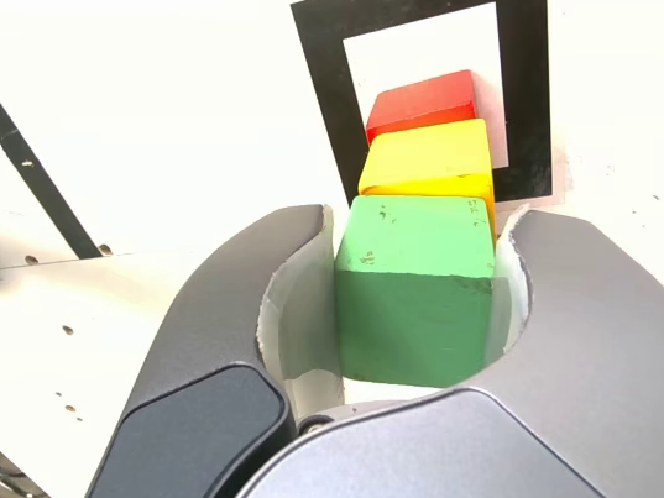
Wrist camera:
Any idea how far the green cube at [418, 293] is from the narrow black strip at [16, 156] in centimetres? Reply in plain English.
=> Around 26.8cm, point to point.
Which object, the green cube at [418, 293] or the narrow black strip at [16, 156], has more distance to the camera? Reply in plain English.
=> Probably the narrow black strip.
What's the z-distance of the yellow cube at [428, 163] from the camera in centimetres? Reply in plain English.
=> 15.0cm.
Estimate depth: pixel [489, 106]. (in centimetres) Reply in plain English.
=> 20.7cm or so.
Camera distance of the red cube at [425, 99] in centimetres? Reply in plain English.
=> Roughly 18.6cm from the viewpoint.
